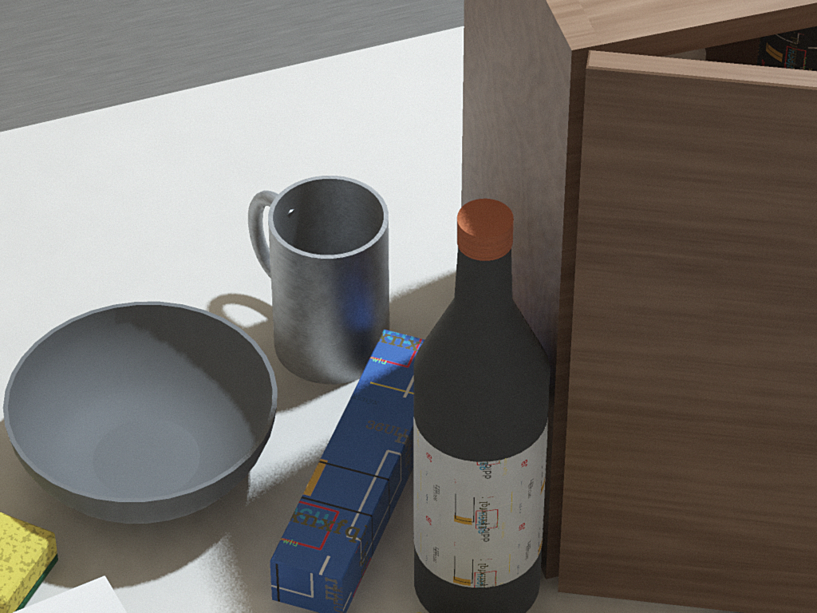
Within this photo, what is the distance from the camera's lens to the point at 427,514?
1.679 meters

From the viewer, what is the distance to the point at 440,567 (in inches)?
66.97

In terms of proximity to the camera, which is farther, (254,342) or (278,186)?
(278,186)

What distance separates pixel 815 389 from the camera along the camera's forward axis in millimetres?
1593

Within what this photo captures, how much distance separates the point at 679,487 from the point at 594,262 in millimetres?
180

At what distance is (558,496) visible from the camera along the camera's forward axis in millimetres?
1707

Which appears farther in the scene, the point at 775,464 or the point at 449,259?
the point at 449,259

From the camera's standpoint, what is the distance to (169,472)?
1.814 meters

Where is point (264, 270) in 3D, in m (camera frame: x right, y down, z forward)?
(-0.094, -0.023, 1.904)

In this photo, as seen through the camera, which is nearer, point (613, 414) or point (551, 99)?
point (551, 99)

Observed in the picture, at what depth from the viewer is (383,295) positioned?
1.845 m

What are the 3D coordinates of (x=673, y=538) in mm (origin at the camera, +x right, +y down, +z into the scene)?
(154, 135, 1698)

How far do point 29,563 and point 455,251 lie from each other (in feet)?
1.275

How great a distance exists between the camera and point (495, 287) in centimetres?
156.1

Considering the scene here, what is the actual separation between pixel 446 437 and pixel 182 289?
36.7 centimetres

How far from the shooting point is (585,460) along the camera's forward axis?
166.1cm

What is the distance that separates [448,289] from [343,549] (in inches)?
10.46
